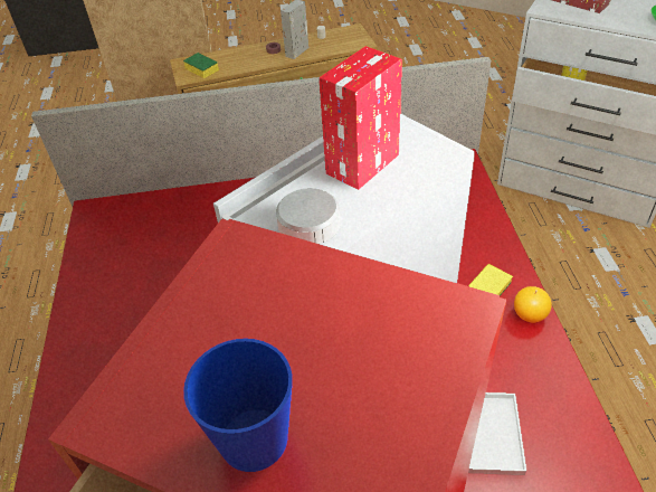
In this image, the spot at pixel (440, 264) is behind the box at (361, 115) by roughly 24.7 cm.
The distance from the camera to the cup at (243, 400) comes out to 59.3 cm.
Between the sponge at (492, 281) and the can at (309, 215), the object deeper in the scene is the sponge.
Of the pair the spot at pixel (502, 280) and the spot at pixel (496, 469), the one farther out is the spot at pixel (502, 280).
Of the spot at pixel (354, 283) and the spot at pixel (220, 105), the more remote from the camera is the spot at pixel (220, 105).
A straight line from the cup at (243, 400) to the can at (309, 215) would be 32.1 cm long.
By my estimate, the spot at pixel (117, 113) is 155.0 cm from the camera.
